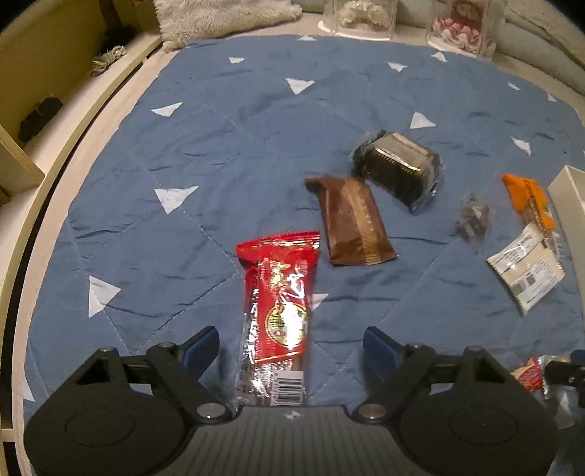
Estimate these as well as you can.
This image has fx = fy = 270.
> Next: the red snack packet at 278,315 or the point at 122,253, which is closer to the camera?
the red snack packet at 278,315
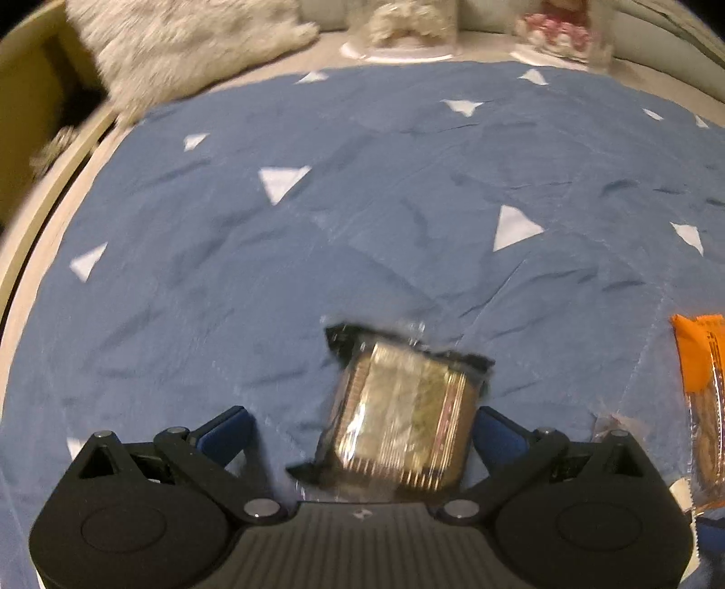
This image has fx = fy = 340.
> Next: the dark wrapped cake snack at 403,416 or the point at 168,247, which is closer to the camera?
the dark wrapped cake snack at 403,416
